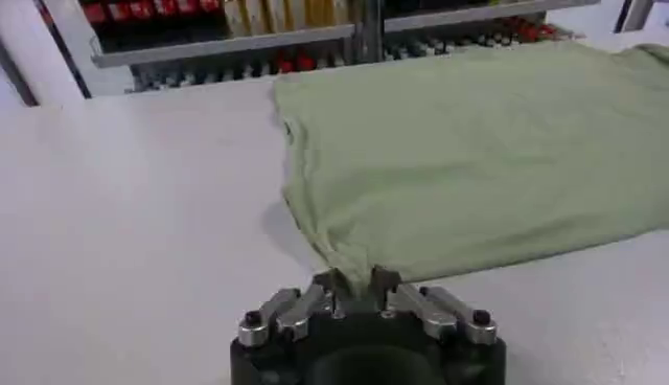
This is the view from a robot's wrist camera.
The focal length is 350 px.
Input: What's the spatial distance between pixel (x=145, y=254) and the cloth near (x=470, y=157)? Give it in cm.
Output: 31.4 cm
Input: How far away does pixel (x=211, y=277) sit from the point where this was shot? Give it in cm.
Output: 25.5 cm
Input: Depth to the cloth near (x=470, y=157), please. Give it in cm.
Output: 35.3 cm
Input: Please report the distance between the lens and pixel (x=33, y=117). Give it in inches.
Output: 21.0 in
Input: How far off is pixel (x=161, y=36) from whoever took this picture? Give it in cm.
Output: 115.6 cm
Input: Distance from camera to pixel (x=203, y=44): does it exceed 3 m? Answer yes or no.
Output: no
